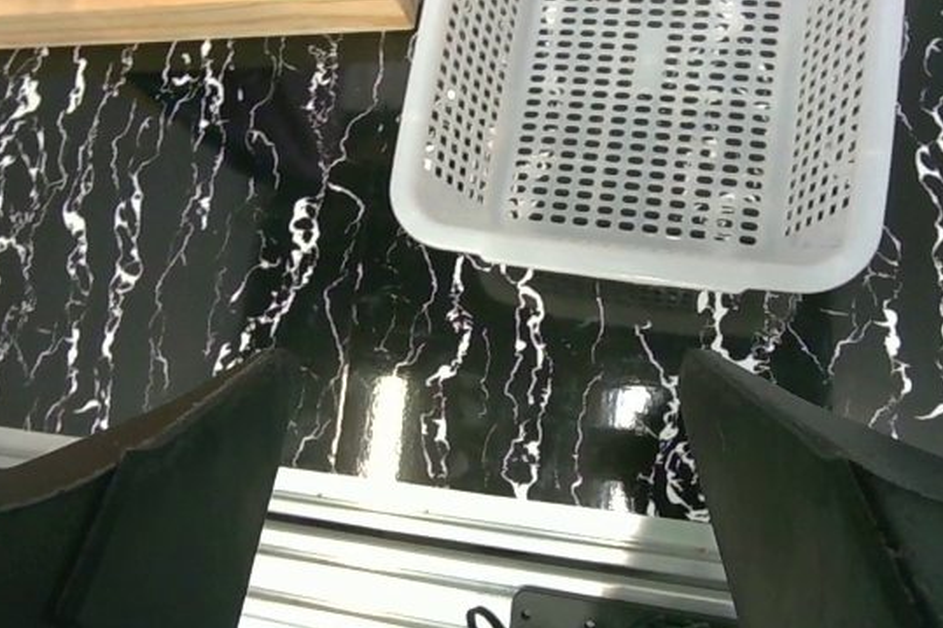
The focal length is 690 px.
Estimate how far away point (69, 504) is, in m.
0.072
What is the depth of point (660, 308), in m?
0.459
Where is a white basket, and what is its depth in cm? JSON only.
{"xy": [653, 91], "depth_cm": 48.3}
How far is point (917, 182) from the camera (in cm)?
43.8
